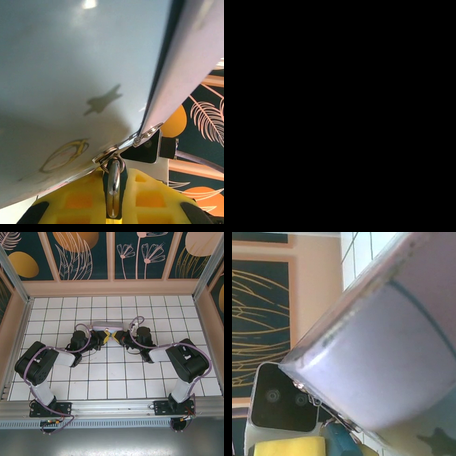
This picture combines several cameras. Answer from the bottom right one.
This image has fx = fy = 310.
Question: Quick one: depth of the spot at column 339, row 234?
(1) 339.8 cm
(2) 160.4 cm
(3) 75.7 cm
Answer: 3

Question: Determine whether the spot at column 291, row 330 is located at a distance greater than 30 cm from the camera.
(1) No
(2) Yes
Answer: 2

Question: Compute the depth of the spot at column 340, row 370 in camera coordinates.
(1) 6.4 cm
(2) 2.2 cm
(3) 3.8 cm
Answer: 1

